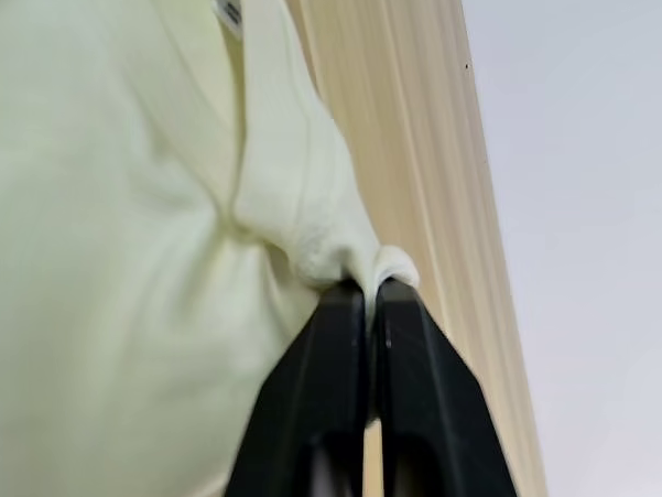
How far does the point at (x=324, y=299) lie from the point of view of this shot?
approx. 7.5 centimetres

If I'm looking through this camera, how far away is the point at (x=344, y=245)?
approx. 8.5 centimetres

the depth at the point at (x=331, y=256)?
approx. 8.5 centimetres

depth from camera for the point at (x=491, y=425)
approx. 5.5 centimetres

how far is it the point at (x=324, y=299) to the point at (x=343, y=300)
approx. 0.4 centimetres

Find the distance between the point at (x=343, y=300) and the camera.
approx. 7.4 centimetres

